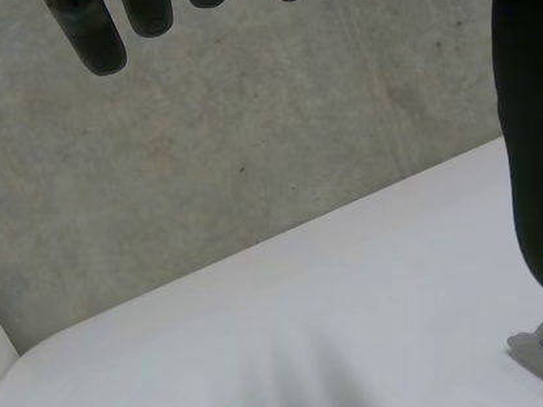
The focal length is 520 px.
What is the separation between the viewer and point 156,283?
2.271 ft

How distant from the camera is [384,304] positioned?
38.7 cm

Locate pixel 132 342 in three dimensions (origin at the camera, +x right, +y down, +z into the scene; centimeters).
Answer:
(-13.9, 14.0, 53.2)

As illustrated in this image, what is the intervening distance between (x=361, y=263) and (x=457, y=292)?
0.422 ft

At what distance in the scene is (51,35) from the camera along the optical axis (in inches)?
24.46

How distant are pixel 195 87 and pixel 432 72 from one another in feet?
1.029

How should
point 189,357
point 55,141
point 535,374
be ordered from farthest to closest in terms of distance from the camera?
point 55,141 → point 189,357 → point 535,374

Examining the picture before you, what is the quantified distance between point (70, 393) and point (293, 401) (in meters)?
0.255

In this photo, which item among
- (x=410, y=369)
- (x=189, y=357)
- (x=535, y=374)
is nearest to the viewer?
(x=535, y=374)

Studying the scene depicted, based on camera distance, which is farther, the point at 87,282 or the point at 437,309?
the point at 87,282

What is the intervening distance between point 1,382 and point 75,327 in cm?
10.6

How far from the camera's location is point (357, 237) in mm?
553

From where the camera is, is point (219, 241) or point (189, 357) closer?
point (189, 357)

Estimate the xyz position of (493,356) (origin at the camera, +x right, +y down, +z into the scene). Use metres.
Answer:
(0.123, 0.085, 0.277)

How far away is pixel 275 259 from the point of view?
596 millimetres

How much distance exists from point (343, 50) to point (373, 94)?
70 millimetres

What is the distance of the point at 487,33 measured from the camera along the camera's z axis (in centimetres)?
67.3

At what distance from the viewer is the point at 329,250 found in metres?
0.550

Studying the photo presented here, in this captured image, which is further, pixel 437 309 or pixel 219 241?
pixel 219 241

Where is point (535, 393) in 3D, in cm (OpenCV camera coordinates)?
(12.8, 9.2, 24.0)

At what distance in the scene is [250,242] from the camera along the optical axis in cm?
69.4

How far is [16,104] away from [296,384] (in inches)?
19.59

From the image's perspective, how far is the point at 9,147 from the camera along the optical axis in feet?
2.105
